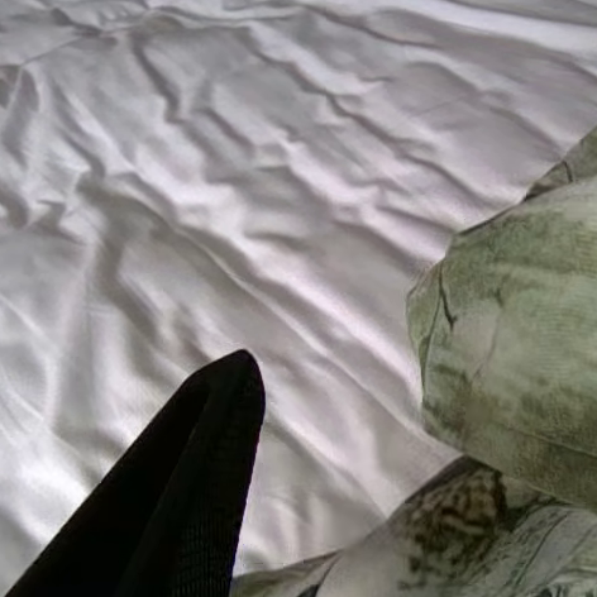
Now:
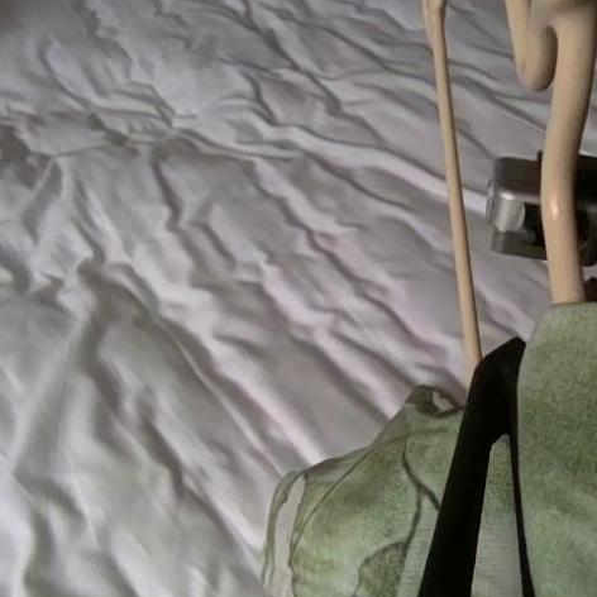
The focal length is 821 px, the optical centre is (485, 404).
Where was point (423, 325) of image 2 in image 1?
[483, 180]
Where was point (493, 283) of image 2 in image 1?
[554, 117]
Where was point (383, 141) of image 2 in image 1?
out of view
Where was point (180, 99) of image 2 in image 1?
out of view
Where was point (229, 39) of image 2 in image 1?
out of view
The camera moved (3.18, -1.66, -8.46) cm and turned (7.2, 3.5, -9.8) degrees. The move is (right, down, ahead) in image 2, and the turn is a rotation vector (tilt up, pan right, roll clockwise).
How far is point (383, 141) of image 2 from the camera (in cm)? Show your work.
Same point in image 1: out of view, so can't triangulate
Estimated depth: about 70.0 cm
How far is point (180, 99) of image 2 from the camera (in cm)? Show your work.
Same point in image 1: out of view, so can't triangulate
Estimated depth: about 70.6 cm
